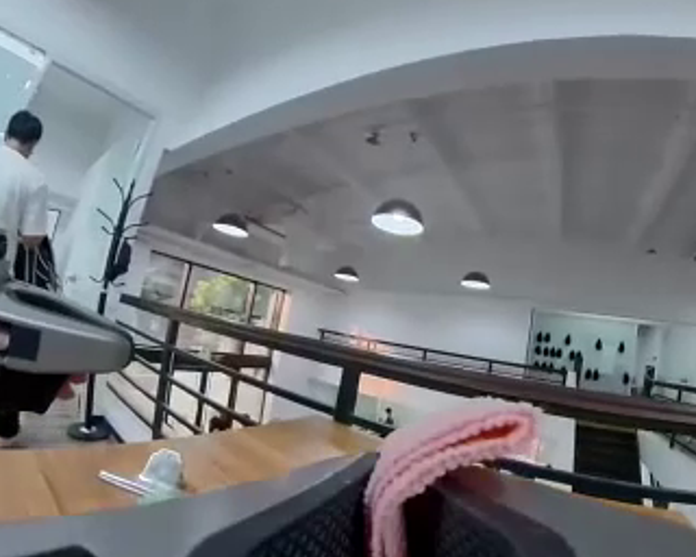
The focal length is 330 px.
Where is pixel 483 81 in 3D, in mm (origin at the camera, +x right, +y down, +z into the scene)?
(543, -835, 1199)

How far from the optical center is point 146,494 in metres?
0.395

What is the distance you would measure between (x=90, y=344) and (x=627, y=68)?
5.148 ft

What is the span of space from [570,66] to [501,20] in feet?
1.103

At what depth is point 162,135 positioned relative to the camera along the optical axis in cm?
241.9

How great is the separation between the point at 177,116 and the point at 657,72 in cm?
308.5

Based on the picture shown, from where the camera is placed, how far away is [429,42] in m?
1.220

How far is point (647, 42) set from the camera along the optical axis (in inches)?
28.03

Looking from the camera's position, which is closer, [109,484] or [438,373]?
[109,484]

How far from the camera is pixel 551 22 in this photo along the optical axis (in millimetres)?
916

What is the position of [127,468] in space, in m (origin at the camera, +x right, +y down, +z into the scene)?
(-0.367, 0.298, 0.446)

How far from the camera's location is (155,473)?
43.2 cm

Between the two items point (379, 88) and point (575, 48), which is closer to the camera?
point (575, 48)

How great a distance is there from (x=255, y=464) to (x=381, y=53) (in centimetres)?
163.5

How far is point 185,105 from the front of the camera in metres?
2.532

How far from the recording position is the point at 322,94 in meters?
1.563
